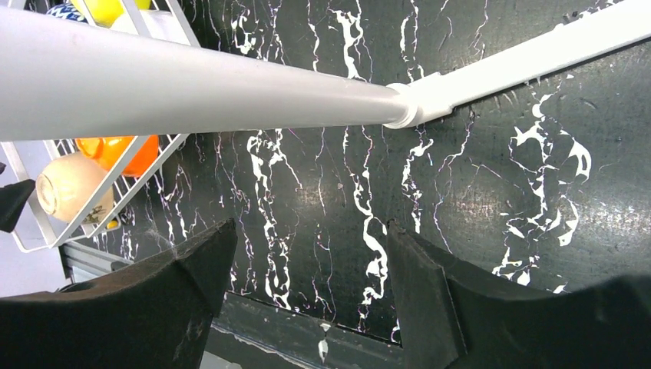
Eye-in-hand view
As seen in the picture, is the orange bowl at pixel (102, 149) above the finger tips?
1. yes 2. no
1.
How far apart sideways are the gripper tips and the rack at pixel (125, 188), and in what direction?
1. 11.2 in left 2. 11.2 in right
1.
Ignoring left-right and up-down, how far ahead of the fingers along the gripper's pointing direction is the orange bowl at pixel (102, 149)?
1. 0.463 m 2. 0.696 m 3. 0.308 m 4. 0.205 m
4.
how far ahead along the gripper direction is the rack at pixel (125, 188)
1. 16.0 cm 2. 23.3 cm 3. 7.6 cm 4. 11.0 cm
2.
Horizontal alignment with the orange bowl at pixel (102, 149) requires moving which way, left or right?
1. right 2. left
2.
